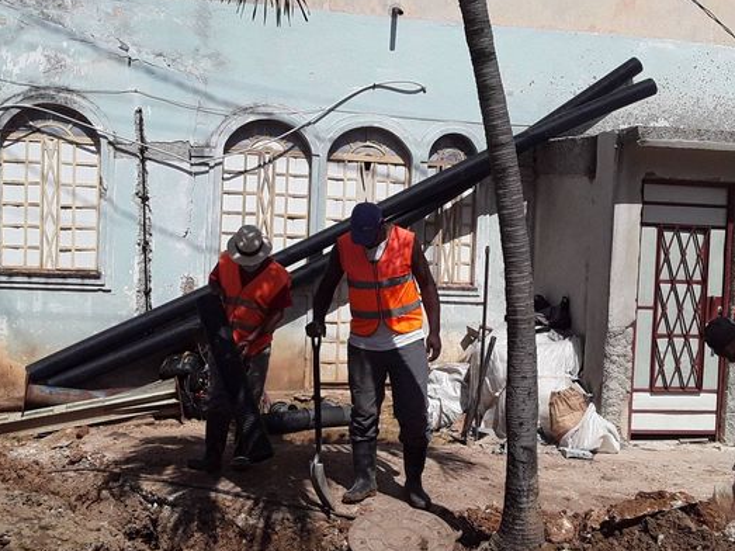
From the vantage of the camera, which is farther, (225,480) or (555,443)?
(555,443)

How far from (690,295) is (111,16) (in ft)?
19.5

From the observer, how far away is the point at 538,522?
16.2 ft

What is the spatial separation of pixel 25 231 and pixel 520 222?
5.53 metres

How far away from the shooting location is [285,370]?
920 cm

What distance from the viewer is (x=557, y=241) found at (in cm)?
916

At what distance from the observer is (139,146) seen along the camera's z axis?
346 inches

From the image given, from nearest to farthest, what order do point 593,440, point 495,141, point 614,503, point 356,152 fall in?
point 495,141
point 614,503
point 593,440
point 356,152

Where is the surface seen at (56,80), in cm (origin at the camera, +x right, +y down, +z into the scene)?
(-287, -180, 863)

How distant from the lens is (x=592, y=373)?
27.2 feet

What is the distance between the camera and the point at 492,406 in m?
8.22

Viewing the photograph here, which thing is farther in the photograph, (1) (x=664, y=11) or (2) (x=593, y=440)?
(1) (x=664, y=11)

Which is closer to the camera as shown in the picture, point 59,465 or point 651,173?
point 59,465

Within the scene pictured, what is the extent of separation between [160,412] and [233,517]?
8.65 feet

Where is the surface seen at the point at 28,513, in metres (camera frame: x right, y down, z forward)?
(-1.93, 1.36, 5.38)

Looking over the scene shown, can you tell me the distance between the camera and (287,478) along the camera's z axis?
6350 mm

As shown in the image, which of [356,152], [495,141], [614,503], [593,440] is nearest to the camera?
[495,141]

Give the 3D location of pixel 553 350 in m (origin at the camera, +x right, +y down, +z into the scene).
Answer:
(1.68, 0.68, 8.42)

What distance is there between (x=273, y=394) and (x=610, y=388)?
3225mm

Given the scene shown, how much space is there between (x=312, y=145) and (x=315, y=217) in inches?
27.6

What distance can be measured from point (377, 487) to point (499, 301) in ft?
12.4

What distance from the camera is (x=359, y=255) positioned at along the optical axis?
5.70 m

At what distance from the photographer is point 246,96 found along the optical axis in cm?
898
